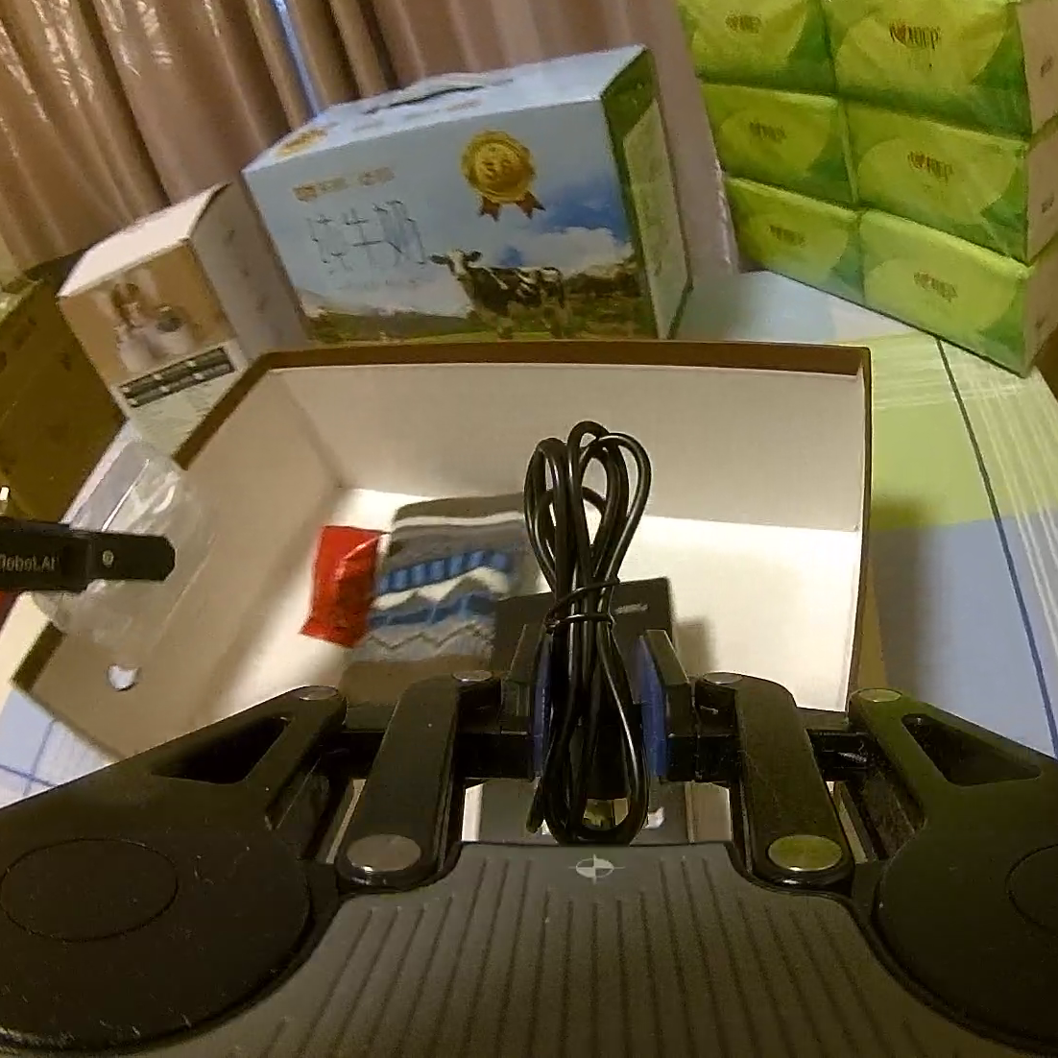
For this image, determine the depth of the milk carton case seen at (512, 202). Measure in centimeters. A rough figure will do. Don't use digits. -> Forty-one centimetres
What's the physical length of the red packet seen at (347, 553), in centimeters? A rough figure will do. Don't use digits. -> Seven centimetres
